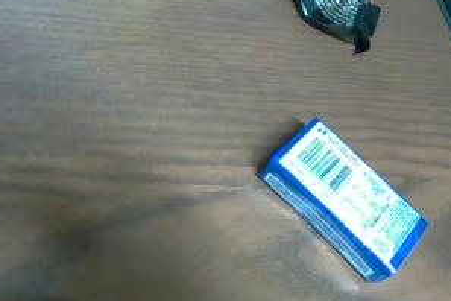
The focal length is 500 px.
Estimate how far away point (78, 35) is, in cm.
23.8
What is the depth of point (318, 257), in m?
0.237
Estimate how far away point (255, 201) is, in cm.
23.6
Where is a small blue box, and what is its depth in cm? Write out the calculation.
Pixel: (319, 175)
Endpoints: (287, 144), (404, 258)
Span in the image = sqrt((404 - 287)^2 + (258 - 144)^2) = 163 px
Real span: about 7.5 cm
Depth = focal length * real span / span in the image = 500 * 7.5 / 163 = 23.0 cm
